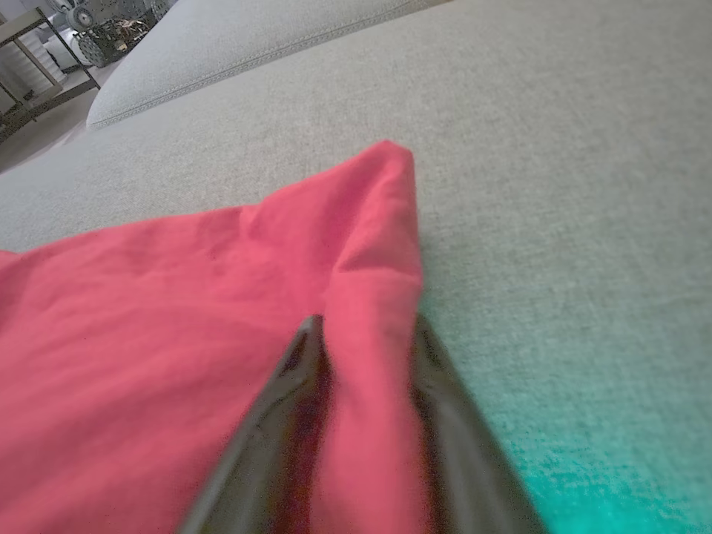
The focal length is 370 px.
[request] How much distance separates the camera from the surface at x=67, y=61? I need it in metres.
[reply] 2.818 metres
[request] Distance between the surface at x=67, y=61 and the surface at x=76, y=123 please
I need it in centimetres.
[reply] 147.7 centimetres
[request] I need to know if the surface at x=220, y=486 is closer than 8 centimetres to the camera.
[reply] Yes
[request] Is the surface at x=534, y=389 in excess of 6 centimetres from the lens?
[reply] Yes
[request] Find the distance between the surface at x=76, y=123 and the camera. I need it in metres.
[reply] 1.873 metres
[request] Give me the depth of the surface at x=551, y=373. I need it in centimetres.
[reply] 8.3 centimetres
